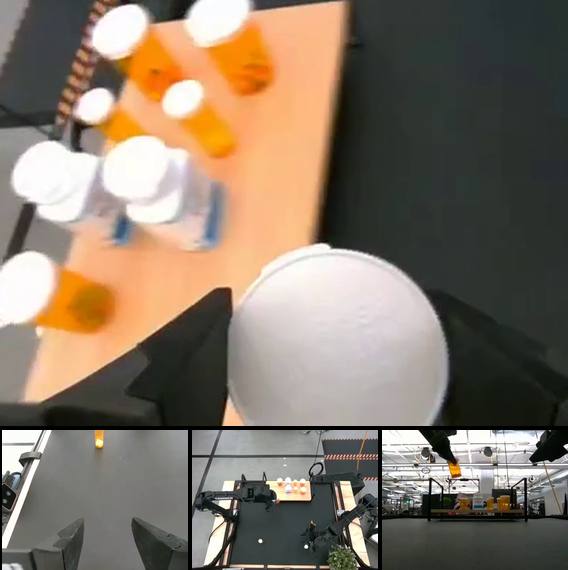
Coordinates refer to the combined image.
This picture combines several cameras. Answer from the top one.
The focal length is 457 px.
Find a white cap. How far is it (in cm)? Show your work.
Pixel: (336, 359)
Edges: (228, 361), (449, 361)
Apparent size = 449 - 228 = 221 px
Actual size ~ 4.3 cm
Distance = focal length * actual size / apparent size = 457 * 4.3 / 221 = 8.9 cm
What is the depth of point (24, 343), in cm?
146.9
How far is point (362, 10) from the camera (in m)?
0.42
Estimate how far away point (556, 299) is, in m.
0.29
